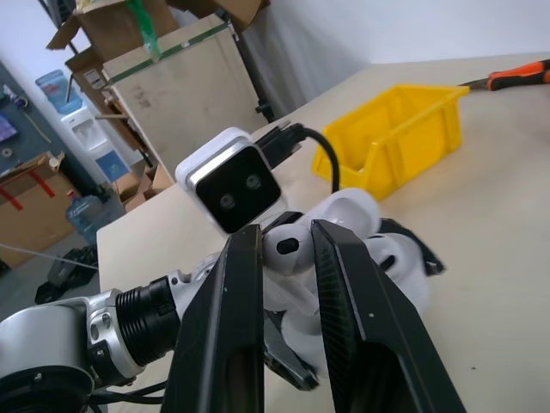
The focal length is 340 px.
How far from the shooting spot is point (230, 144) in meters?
0.184

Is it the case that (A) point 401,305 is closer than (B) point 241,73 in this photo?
Yes

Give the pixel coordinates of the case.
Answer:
[391,259]

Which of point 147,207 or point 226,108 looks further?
point 226,108

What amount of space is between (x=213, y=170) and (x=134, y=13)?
958mm

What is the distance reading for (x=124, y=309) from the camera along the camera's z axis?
0.228 meters

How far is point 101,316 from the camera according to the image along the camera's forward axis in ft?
0.729

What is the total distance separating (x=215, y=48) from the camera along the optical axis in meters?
0.980

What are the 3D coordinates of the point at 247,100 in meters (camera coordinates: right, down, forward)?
(-0.072, -0.335, 1.074)

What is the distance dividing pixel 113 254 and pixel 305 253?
59.8cm

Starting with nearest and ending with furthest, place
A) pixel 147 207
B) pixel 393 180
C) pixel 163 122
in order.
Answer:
pixel 393 180 < pixel 147 207 < pixel 163 122

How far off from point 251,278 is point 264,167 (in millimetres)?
120

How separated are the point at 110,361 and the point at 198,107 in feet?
2.952

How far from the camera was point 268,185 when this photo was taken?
18.9 cm

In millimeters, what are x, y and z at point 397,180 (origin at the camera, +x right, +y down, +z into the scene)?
(148, -30, 391)

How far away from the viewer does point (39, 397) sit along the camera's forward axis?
0.625 ft

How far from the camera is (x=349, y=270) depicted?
0.071m

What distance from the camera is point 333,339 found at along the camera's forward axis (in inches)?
2.88
